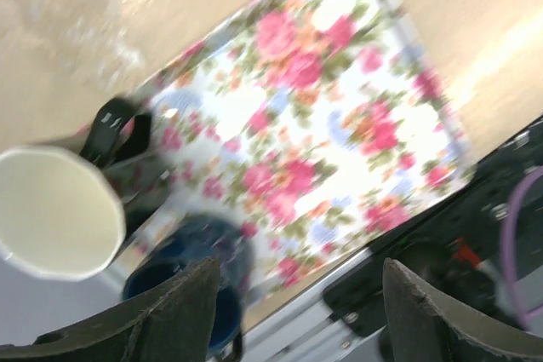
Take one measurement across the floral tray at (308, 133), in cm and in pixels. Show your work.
Actual size ~ 21.5 cm
Edges: (207, 38), (326, 264)
Size in the image = sqrt((326 - 207)**2 + (264 - 38)**2) = 255 px
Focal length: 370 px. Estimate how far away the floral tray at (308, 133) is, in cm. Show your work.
Distance = focal length * actual size / size in the image = 370 * 21.5 / 255 = 31.2 cm
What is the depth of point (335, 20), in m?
0.279
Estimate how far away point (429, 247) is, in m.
0.323
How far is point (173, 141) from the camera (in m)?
0.309
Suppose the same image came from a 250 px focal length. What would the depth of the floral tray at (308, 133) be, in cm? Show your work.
Distance = focal length * actual size / size in the image = 250 * 21.5 / 255 = 21.1 cm
